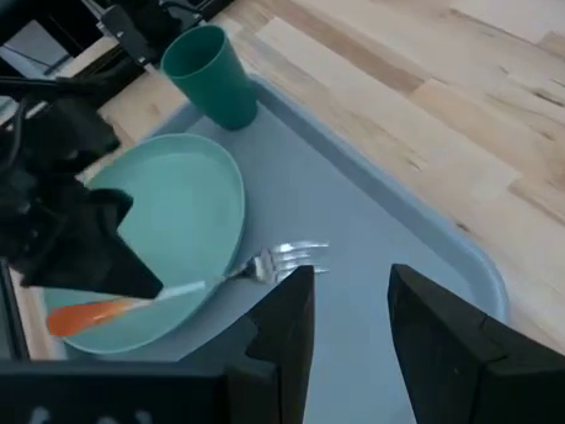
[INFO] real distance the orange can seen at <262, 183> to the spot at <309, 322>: not found
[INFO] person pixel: person not found
[INFO] closer to camera (the spot at <176, 167> vs the spot at <438, 311>): the spot at <438, 311>
